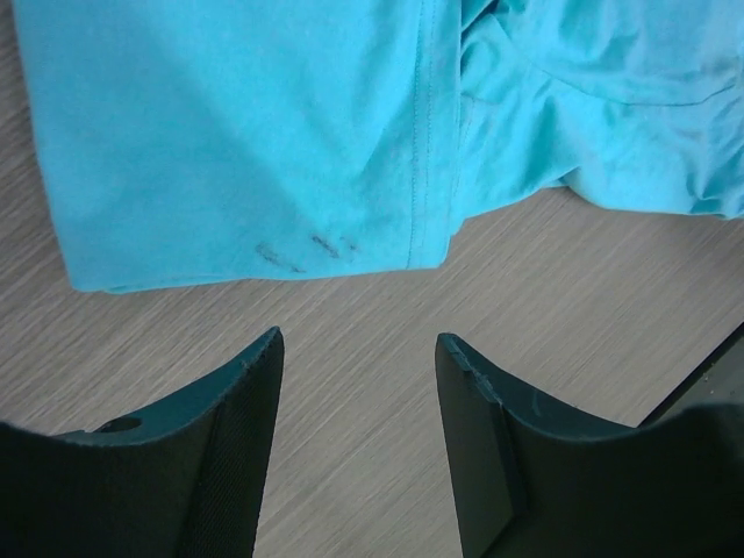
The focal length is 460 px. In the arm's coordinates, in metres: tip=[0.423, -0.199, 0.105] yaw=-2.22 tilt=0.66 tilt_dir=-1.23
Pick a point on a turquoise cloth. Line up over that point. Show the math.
Turquoise cloth: pixel (223, 140)
Spot straight below the gripper: (304, 274)
Gap right in the picture ≈ -0.030 m
Gap up in the picture ≈ 0.059 m
Picture right, in the arm's axes = (cos(yaw), sin(yaw)) = (cos(-2.22), sin(-2.22)) = (-0.605, -0.797)
Picture up, in the arm's axes = (-sin(yaw), cos(yaw)) = (0.797, -0.605)
Move = gap right · picture right + gap up · picture up = -0.030 · (-0.605, -0.797) + 0.059 · (0.797, -0.605) = (0.065, -0.012) m
Goal = tip + move = (0.423, -0.199) + (0.065, -0.012) = (0.488, -0.211) m
Distance to move = √(0.065² + (-0.012)²) = 0.066 m
Lined up already (within 0.02 m)? 0.066 ≥ 0.02, so no
